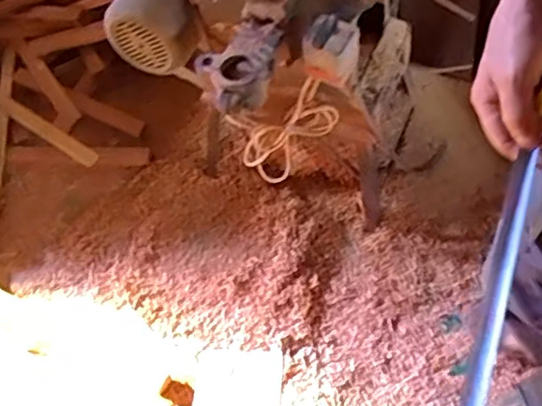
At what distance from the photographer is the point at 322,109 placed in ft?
3.885

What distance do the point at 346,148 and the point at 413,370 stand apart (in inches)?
19.14

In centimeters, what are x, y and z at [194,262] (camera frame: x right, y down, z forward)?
(-17.6, 13.6, 146.2)

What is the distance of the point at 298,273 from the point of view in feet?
4.509

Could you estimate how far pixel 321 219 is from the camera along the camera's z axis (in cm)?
143.9

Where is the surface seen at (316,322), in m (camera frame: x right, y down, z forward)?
(0.097, 0.251, 1.326)

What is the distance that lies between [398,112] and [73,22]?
91.3 centimetres

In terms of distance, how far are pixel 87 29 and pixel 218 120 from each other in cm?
51.4

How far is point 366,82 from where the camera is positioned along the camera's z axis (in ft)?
3.955

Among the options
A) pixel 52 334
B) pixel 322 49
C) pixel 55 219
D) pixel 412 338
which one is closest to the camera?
pixel 322 49

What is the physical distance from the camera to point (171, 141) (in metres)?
1.633

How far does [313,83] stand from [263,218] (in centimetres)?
42.1

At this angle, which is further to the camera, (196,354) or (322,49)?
(196,354)

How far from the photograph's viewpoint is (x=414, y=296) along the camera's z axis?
132.7 centimetres

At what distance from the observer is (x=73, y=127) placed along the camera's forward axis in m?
1.643

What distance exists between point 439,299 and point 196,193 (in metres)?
0.620

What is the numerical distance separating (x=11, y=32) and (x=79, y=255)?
70.1cm

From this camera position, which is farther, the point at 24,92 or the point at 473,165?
the point at 24,92

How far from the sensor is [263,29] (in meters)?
1.058

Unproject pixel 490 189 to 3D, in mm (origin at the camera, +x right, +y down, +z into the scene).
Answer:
(509, -31, 1433)

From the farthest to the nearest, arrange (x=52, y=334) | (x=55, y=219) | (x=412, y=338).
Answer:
1. (x=55, y=219)
2. (x=52, y=334)
3. (x=412, y=338)

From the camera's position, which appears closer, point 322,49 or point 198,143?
point 322,49

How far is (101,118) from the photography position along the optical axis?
1.641 metres
